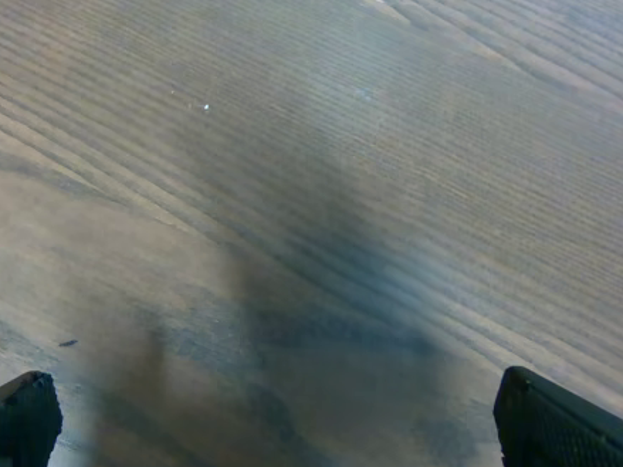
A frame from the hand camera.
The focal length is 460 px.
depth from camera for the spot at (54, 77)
It's 20.8 centimeters away.
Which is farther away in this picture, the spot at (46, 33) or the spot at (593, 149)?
The spot at (593, 149) is further.
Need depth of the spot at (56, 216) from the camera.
I'd estimate 18.0 centimeters.
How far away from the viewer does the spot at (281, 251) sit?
I'd estimate 19.7 centimeters.
